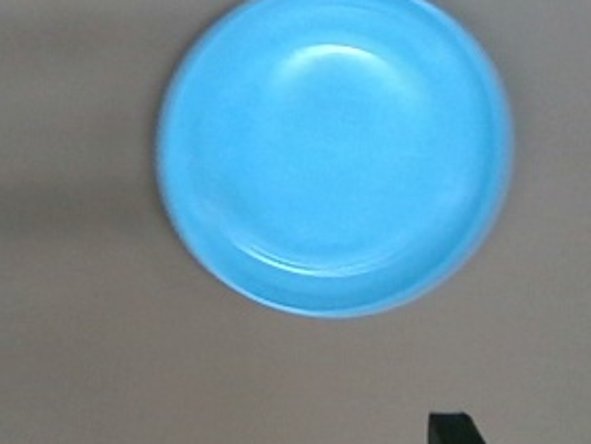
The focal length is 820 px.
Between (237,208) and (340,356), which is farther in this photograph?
(340,356)

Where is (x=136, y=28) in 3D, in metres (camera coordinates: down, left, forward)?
(-0.110, 0.091, 0.454)

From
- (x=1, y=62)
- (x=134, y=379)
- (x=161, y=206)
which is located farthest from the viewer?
(x=134, y=379)

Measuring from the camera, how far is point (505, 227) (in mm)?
514

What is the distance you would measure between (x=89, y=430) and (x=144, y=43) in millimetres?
252

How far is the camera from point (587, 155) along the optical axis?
0.504 m

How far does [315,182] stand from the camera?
48.9 centimetres

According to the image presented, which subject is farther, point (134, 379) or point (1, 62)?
point (134, 379)

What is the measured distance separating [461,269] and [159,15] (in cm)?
24.1

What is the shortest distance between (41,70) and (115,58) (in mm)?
43

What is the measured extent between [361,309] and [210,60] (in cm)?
17.4

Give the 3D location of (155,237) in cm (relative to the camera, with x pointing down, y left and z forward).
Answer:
(0.9, 8.6, 49.6)

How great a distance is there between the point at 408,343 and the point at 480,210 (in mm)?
103

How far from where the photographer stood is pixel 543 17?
47.4cm

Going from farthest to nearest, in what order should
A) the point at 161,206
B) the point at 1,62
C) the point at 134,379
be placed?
the point at 134,379 > the point at 161,206 > the point at 1,62

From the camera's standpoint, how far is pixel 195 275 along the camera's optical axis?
1.662ft

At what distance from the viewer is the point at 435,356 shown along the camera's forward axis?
53.9 cm

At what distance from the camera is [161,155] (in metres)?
0.458

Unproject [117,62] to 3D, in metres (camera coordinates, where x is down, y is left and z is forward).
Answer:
(-0.092, 0.103, 0.459)

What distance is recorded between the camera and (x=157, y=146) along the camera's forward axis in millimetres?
478

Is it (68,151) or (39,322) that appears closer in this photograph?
(68,151)

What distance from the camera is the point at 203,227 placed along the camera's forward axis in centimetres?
47.8

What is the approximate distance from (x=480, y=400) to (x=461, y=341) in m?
0.045
